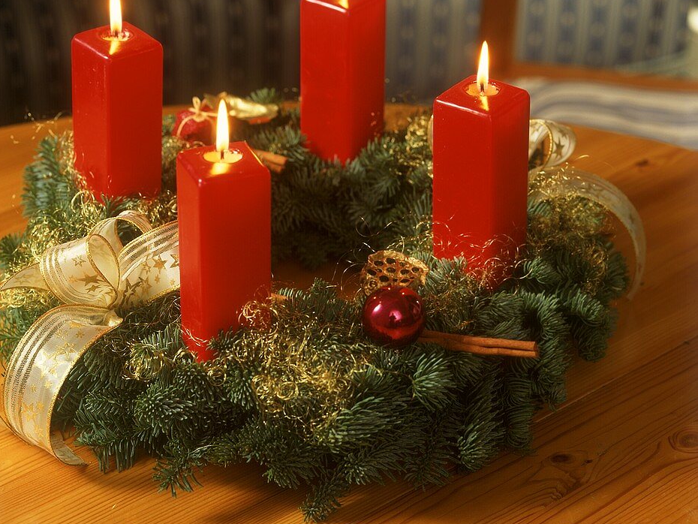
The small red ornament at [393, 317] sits 94 centimetres from the camera.
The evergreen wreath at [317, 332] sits 95 centimetres from the camera.
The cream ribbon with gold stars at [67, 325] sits 97 centimetres from the camera.
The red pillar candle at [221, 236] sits 92 centimetres from the camera.
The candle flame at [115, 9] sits 109 centimetres from the camera.
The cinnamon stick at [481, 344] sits 95 centimetres from the camera.
